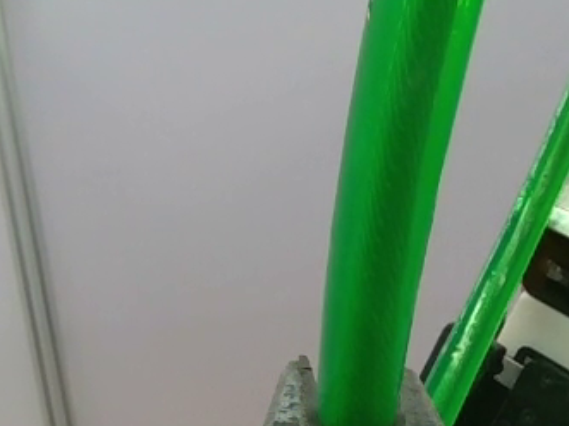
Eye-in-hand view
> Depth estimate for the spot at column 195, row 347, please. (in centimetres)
95.3 cm
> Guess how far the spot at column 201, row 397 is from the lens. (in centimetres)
95.4 cm
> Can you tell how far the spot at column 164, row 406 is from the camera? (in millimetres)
978 mm
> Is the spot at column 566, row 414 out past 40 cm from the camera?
Nope
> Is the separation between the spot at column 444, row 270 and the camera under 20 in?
Nope
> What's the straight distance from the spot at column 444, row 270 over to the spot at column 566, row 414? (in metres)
0.583 m
